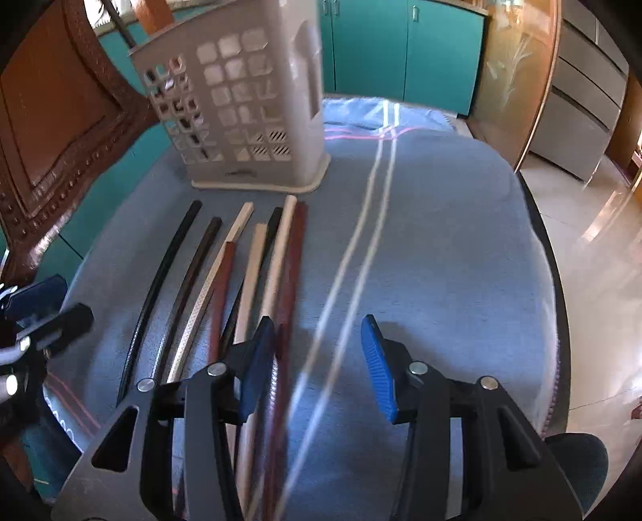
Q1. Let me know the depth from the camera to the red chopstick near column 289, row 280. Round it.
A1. Approx. 14 centimeters

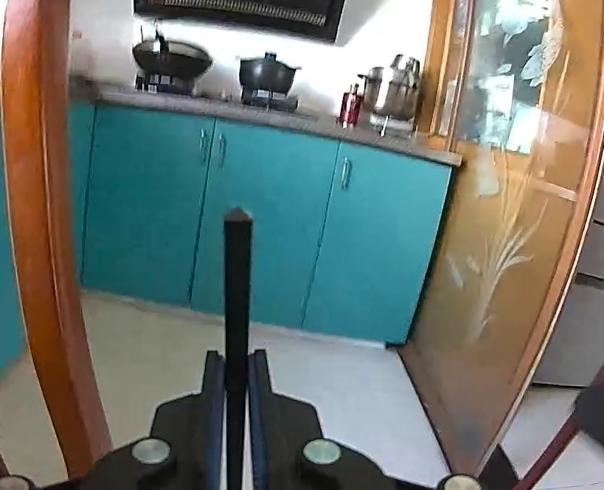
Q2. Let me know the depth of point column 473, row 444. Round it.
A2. Approx. 109 centimeters

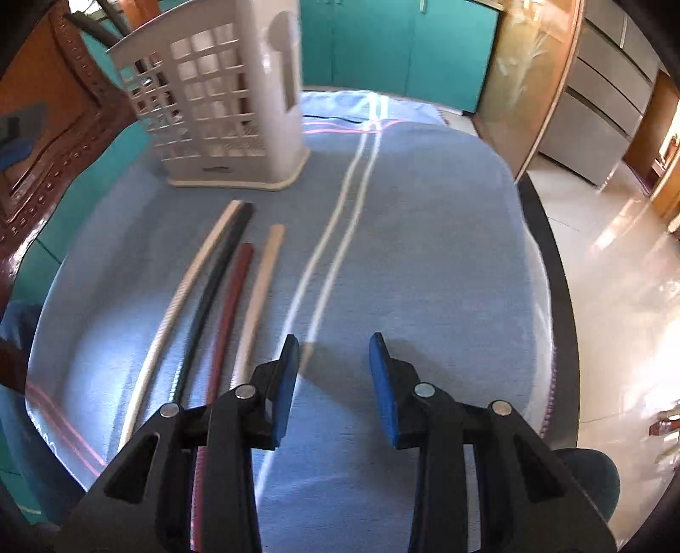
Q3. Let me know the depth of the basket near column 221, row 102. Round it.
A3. Approx. 13 centimeters

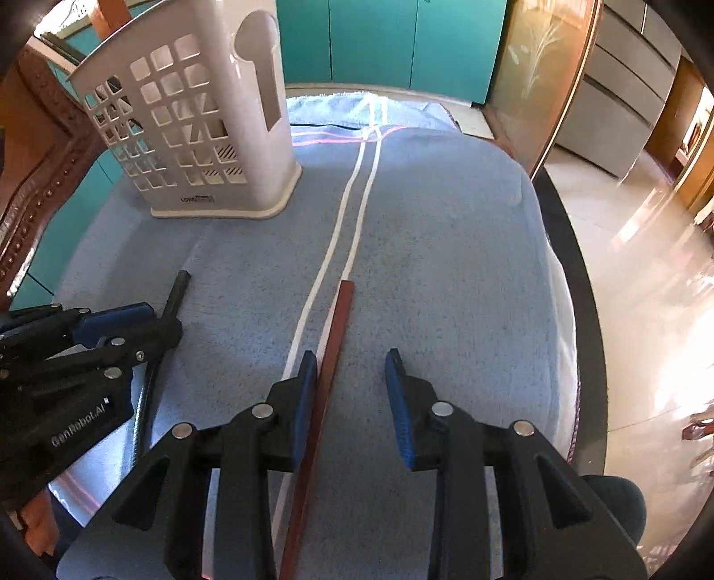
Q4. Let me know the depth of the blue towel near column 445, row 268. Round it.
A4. Approx. 15 centimeters

